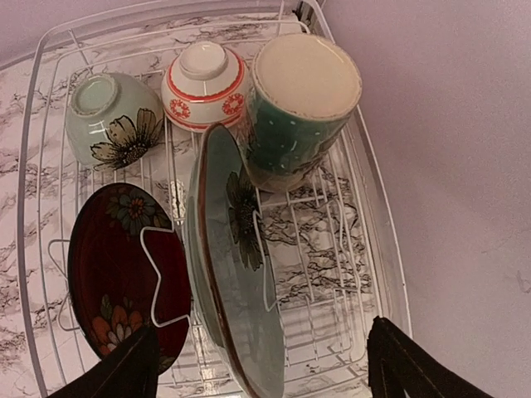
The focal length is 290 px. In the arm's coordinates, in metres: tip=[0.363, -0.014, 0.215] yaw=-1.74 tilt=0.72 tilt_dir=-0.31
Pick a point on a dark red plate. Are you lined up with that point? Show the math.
Dark red plate: at (113, 279)
Going straight down, the gripper lands at: (236, 295)
Gap right in the image ≈ -0.089 m
Gap up in the image ≈ 0.017 m
Image right, in the arm's axes = (cos(yaw), sin(yaw)) = (cos(-1.74), sin(-1.74)) = (-0.168, -0.986)
Image up, in the arm's axes = (-sin(yaw), cos(yaw)) = (0.986, -0.168)
Move = gap right * image right + gap up * image up = -0.089 * (-0.168, -0.986) + 0.017 * (0.986, -0.168) = (0.032, 0.085) m
New position = tip + move = (0.363, -0.014) + (0.032, 0.085) = (0.395, 0.071) m
Length of the move = sqrt(0.032^2 + 0.085^2) = 0.091 m
Lined up (within 0.02 m)? 0.091 >= 0.02, so no
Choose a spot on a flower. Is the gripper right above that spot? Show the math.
Flower: at (131, 141)
Going straight down, the gripper lands at: (236, 295)
Gap right in the image ≈ -0.109 m
Gap up in the image ≈ 0.150 m
Image right, in the arm's axes = (cos(yaw), sin(yaw)) = (cos(-1.74), sin(-1.74)) = (-0.168, -0.986)
Image up, in the arm's axes = (-sin(yaw), cos(yaw)) = (0.986, -0.168)
Move = gap right * image right + gap up * image up = -0.109 * (-0.168, -0.986) + 0.150 * (0.986, -0.168) = (0.166, 0.082) m
New position = tip + move = (0.363, -0.014) + (0.166, 0.082) = (0.529, 0.068) m
Length of the move = sqrt(0.166^2 + 0.082^2) = 0.185 m
Lined up (within 0.02 m)? 0.185 >= 0.02, so no
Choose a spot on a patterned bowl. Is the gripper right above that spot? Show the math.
Patterned bowl: at (205, 83)
Going straight down, the gripper lands at: (236, 295)
Gap right in the image ≈ -0.035 m
Gap up in the image ≈ 0.203 m
Image right, in the arm's axes = (cos(yaw), sin(yaw)) = (cos(-1.74), sin(-1.74)) = (-0.168, -0.986)
Image up, in the arm's axes = (-sin(yaw), cos(yaw)) = (0.986, -0.168)
Move = gap right * image right + gap up * image up = -0.035 * (-0.168, -0.986) + 0.203 * (0.986, -0.168) = (0.206, 0.000) m
New position = tip + move = (0.363, -0.014) + (0.206, 0.000) = (0.569, -0.014) m
Length of the move = sqrt(0.206^2 + 0.000^2) = 0.206 m
Lined up (within 0.02 m)? 0.206 >= 0.02, so no
